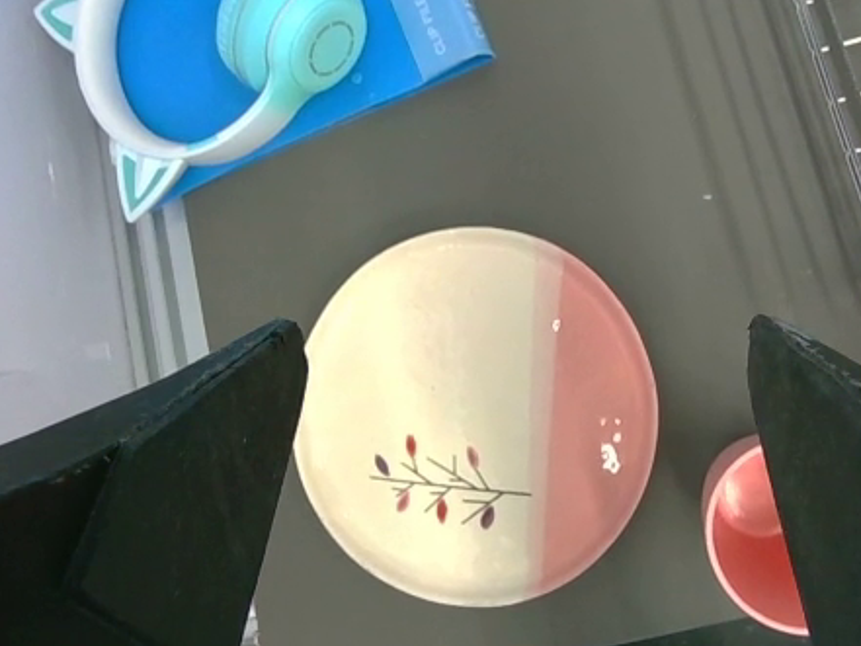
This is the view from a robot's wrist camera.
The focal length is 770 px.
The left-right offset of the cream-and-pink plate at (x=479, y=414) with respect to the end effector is 24 mm to the left.
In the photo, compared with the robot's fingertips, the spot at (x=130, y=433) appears lower.
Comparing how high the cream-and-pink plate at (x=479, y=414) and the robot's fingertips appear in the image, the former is lower.
